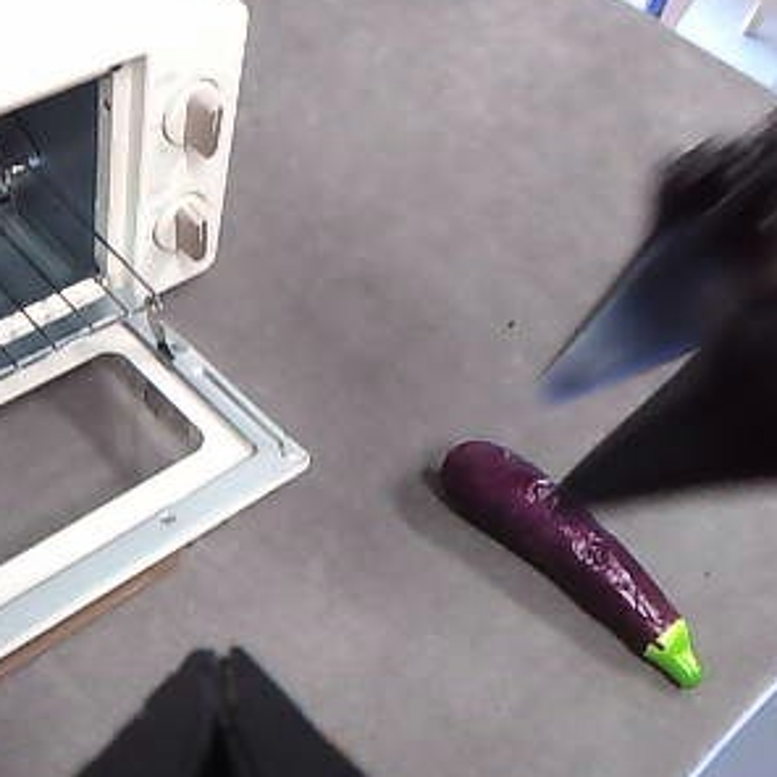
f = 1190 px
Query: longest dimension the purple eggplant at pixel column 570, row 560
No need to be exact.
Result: 16 cm
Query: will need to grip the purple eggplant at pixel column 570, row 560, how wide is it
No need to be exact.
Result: 4 cm
